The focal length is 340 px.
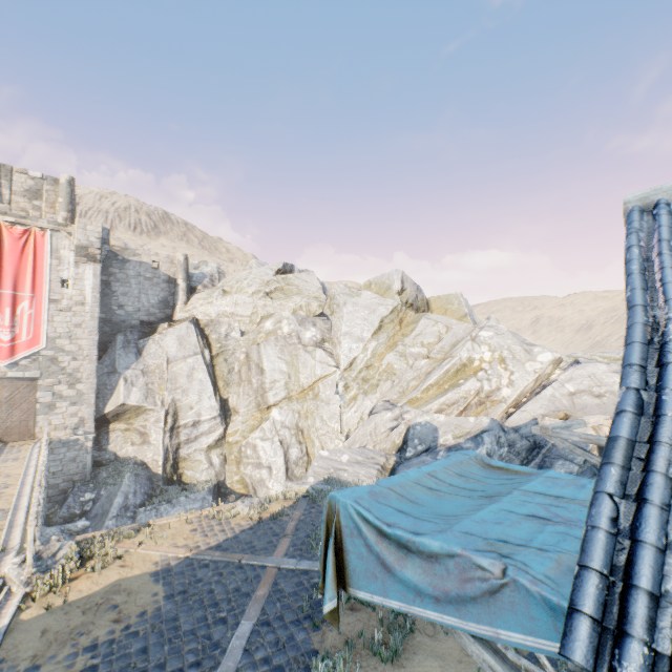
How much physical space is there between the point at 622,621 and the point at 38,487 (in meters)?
13.1

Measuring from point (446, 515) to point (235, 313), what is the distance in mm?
27971

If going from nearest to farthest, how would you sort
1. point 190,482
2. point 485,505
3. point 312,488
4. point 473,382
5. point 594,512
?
point 594,512 → point 485,505 → point 312,488 → point 473,382 → point 190,482

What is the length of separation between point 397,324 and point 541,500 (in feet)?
73.4

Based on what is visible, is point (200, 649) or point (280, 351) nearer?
point (200, 649)

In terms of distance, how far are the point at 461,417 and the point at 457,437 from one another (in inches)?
46.1

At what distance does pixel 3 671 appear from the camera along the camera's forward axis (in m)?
5.33

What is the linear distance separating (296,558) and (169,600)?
9.28 feet

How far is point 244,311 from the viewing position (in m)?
29.5

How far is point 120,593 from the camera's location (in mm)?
7105

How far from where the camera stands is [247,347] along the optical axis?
28109mm

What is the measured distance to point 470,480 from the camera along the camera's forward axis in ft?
16.7

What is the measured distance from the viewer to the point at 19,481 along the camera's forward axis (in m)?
13.7

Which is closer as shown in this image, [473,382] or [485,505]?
[485,505]

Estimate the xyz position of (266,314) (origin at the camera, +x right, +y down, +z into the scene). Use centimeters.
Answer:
(-612, -189, 2947)

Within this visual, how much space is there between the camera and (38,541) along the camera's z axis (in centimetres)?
886

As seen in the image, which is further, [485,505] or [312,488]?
[312,488]

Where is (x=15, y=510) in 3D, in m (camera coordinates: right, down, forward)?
(-10.34, 5.64, 10.84)

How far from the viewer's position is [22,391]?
21.1 metres

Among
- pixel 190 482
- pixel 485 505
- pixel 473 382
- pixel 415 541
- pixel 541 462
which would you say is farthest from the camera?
pixel 190 482

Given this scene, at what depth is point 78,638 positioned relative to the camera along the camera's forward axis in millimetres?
5949

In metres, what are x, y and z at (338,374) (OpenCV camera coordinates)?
(0.18, 2.65, 23.27)

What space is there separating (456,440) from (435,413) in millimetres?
2799
